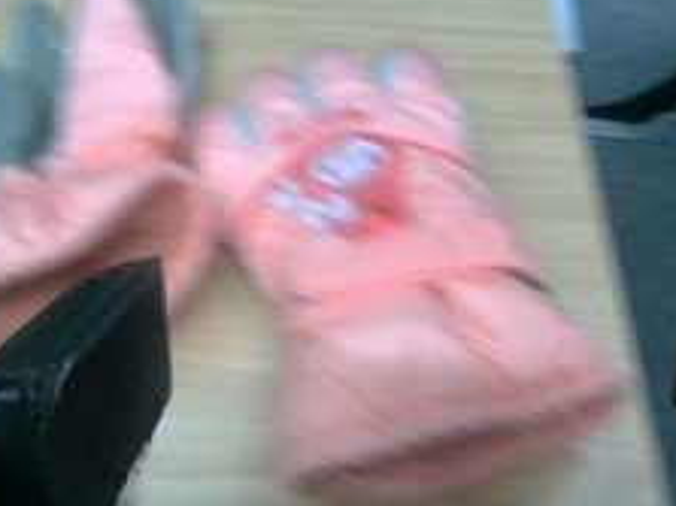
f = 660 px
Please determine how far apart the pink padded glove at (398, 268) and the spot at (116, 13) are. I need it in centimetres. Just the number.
18.4
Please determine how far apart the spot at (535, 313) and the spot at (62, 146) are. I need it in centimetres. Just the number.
18.7
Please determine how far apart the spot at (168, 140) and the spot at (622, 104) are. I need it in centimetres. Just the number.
115.4
